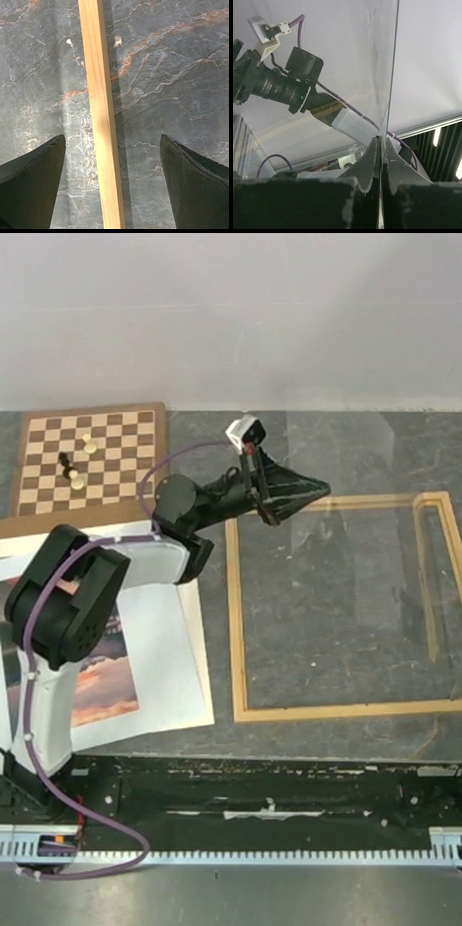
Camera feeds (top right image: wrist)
Of the surface at (423,111) and the surface at (414,176), the shallower in depth is the surface at (414,176).
The depth of the surface at (233,35) is 571 mm.
Comparing how far the surface at (302,67) and the surface at (277,151) are from the camera, the nearer is the surface at (302,67).
